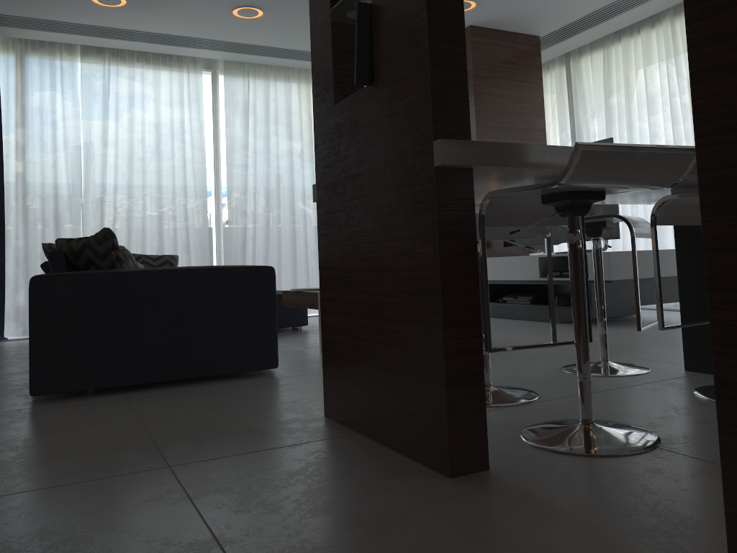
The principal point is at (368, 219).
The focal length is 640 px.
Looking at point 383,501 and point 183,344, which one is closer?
point 383,501

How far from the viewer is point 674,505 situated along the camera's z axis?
1212mm

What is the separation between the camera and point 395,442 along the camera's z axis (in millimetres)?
1634

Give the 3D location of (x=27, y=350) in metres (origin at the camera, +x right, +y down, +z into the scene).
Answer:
(-2.34, 0.90, 4.37)

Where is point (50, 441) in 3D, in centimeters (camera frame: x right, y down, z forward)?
(-94, 66, 189)

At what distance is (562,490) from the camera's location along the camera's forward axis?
131 centimetres

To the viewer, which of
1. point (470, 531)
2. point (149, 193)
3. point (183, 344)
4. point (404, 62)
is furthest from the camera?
point (149, 193)

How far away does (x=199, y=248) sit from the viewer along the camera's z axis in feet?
20.0

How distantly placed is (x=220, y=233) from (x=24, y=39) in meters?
2.42

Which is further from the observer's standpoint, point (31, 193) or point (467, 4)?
point (31, 193)

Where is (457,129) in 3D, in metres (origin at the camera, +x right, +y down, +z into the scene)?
(0.21, -0.21, 1.50)

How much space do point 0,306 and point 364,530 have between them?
16.8ft

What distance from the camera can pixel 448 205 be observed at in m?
1.47

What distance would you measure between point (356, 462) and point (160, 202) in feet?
15.8

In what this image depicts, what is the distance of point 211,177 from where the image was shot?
6.31 m

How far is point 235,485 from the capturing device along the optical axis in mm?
1428

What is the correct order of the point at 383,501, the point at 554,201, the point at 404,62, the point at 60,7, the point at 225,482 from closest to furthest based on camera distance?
1. the point at 383,501
2. the point at 225,482
3. the point at 404,62
4. the point at 554,201
5. the point at 60,7

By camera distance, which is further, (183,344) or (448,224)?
(183,344)

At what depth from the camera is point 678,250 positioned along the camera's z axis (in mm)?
2601

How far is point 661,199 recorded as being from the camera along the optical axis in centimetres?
218

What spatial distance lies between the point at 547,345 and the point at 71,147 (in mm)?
5048

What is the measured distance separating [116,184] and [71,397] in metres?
3.55

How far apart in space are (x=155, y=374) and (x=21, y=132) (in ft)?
12.4
